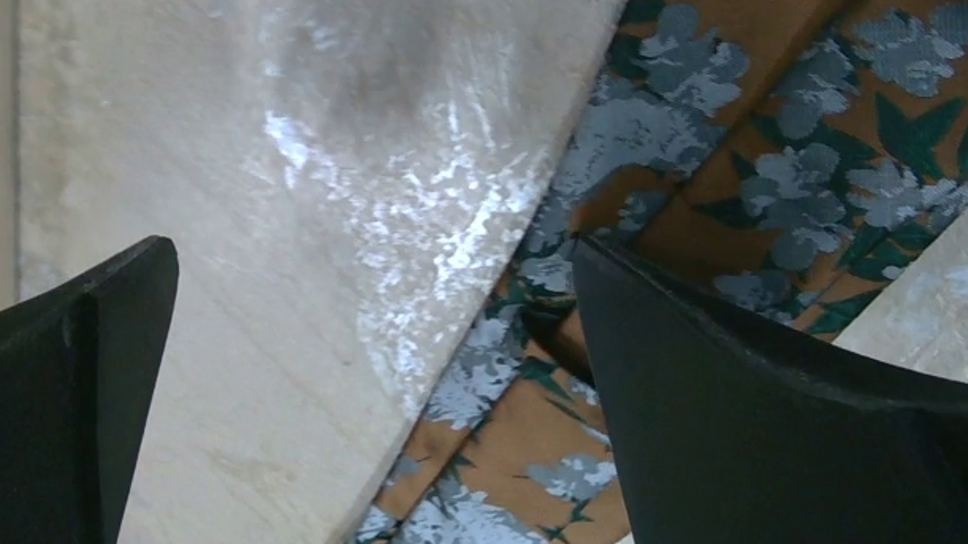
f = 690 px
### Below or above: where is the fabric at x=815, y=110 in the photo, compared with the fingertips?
Above.

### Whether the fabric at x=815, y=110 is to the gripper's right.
Yes.

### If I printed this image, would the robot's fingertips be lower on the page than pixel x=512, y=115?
Yes.

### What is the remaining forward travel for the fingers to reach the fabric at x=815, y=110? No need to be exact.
1cm.

